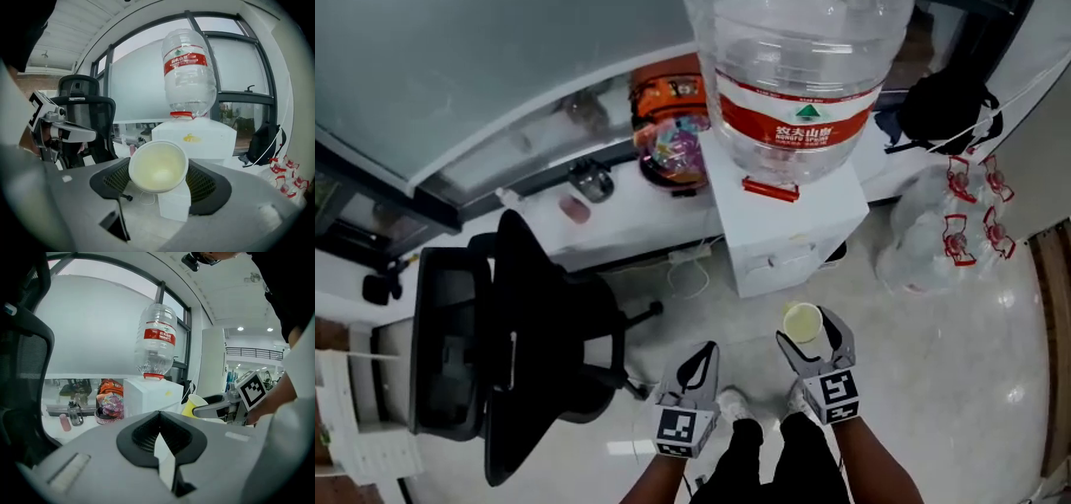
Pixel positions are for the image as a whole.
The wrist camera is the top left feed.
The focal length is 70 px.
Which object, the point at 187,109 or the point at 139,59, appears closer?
the point at 187,109

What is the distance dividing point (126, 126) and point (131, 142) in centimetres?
31.5

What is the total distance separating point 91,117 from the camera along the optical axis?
37.1 centimetres

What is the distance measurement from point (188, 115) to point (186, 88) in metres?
0.099

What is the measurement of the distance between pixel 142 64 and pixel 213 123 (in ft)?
3.811

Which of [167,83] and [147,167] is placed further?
[167,83]

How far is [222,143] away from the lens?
0.605 feet

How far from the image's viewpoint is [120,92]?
114.1 centimetres

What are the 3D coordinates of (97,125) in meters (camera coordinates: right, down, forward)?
(-0.402, 0.000, 0.421)

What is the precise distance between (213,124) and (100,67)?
266.4cm

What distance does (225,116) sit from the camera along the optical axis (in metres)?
0.663

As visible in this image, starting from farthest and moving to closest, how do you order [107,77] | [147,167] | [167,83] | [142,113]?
1. [107,77]
2. [142,113]
3. [167,83]
4. [147,167]

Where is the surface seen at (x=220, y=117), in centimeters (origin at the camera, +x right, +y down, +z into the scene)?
(70.6, -8.8, 68.6)

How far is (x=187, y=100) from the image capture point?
0.836 feet

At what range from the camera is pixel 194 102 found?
25.0 cm

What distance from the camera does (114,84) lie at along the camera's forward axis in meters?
1.175

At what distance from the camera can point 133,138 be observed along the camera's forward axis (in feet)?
4.229
